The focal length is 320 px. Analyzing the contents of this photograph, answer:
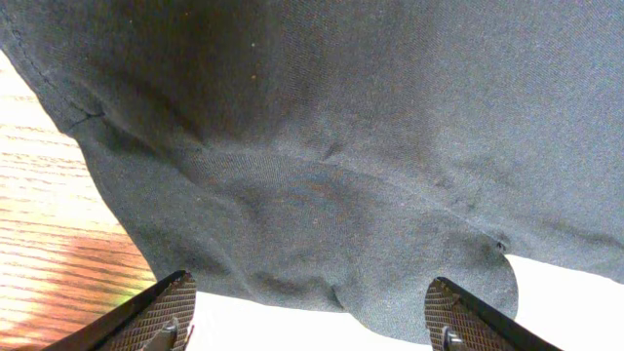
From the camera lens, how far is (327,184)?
0.431ft

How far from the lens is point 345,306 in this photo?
154 millimetres

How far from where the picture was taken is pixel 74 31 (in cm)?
9.6

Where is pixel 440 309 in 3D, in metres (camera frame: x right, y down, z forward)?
(0.035, 0.036, 0.086)

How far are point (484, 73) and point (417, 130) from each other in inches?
1.29

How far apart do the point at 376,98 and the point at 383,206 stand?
0.05 m

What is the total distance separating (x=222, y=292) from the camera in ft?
0.51

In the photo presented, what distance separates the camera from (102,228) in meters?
0.13

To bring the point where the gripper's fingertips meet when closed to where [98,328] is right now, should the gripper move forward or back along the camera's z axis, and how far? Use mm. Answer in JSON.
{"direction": "back", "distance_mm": 35}

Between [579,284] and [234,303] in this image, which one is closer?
[234,303]

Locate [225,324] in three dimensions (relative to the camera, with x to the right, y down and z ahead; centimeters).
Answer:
(-4.7, 7.8, 16.7)

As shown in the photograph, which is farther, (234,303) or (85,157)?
(234,303)

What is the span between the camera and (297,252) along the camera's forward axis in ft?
0.47

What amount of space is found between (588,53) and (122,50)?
17.2 centimetres

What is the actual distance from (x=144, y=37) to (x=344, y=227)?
0.10m

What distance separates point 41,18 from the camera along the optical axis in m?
0.09

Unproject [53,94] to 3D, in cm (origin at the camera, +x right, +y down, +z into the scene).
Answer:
(-8.7, -2.8, 10.5)

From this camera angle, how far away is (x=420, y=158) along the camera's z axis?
0.13m

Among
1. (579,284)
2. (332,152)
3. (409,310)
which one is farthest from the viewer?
(579,284)

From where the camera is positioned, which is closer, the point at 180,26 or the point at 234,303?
the point at 180,26

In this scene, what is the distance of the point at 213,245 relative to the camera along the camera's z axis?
0.14 metres

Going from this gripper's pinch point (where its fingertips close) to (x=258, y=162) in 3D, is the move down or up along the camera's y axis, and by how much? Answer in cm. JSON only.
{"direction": "up", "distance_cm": 3.9}

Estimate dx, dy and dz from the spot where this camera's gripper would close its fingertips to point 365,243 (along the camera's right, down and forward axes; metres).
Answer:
(0.024, -0.004, 0.046)

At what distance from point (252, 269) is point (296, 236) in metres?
0.03

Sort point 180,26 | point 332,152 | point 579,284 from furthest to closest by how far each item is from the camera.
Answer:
point 579,284 > point 332,152 > point 180,26

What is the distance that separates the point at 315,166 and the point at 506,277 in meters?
0.11

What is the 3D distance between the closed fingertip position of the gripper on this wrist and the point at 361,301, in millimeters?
63
